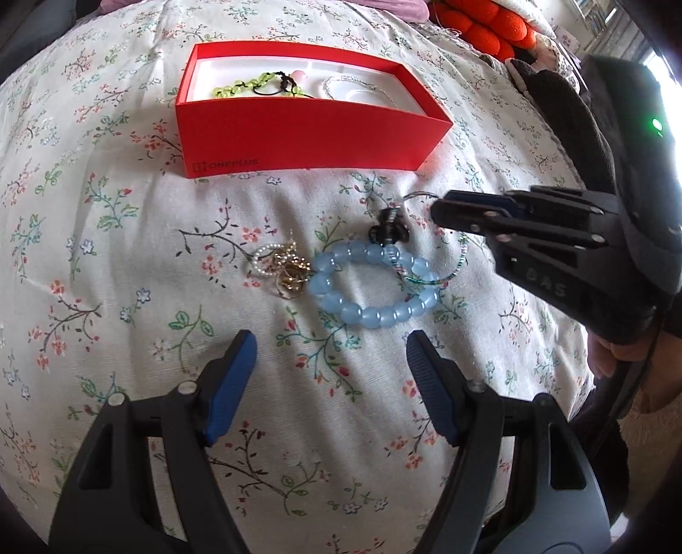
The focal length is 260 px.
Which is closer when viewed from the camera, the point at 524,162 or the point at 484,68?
the point at 524,162

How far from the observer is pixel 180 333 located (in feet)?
0.35

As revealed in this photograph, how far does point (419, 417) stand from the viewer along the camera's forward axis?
0.12m

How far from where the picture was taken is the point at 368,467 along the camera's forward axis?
0.10 metres

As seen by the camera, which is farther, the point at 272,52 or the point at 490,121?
the point at 490,121

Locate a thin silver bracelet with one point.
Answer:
(358, 85)

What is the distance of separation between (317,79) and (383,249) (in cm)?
13.5

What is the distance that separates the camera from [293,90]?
0.467 ft

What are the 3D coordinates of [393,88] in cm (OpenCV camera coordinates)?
(5.4, -15.4, 18.1)

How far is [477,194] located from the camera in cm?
14.4

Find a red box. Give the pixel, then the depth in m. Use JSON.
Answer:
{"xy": [307, 136], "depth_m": 0.140}

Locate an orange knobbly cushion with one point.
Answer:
[479, 30]

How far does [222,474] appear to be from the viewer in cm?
8.6

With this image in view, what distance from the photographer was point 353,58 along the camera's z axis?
0.550ft

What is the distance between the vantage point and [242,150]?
0.14m

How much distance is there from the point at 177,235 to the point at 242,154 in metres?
0.06

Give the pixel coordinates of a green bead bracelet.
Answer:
(239, 87)

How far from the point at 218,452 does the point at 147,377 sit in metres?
0.05

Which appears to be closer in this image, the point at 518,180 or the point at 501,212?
the point at 501,212

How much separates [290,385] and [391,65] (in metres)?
0.26

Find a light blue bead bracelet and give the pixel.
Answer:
(371, 298)

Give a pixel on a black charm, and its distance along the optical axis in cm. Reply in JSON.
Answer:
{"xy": [388, 227], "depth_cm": 15.4}

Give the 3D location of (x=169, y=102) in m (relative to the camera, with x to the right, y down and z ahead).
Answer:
(-0.131, -0.136, 0.153)
